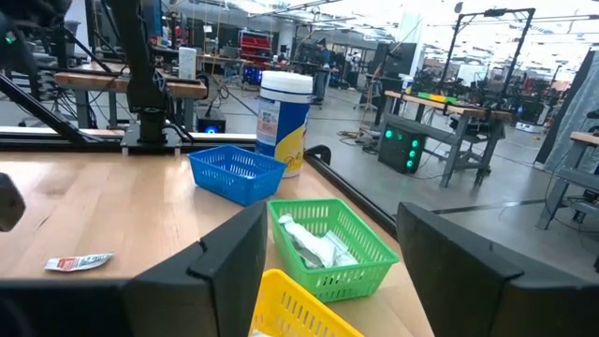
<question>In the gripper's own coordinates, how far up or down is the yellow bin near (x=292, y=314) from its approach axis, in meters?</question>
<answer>down by 0.159</answer>
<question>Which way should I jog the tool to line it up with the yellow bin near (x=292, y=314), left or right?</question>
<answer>left</answer>
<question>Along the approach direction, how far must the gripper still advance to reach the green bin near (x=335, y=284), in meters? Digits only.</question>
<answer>0.174</answer>
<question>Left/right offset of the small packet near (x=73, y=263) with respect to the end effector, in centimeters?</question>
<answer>left by 27.0</answer>
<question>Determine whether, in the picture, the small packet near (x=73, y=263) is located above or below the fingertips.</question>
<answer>Below</answer>
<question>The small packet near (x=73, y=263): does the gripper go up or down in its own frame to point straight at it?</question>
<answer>down</answer>
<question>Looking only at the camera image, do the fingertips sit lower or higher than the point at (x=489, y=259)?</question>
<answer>Higher</answer>
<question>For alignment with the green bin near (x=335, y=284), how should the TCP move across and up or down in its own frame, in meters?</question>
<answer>right by 0.028 / down by 0.181</answer>
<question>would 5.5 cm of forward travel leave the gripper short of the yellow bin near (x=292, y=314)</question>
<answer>Yep</answer>
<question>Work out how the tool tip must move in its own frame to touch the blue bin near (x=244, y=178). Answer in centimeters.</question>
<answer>left by 10.4 / down by 13.6 / forward by 37.2</answer>
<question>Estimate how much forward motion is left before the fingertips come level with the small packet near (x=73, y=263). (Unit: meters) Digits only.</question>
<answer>0.187</answer>
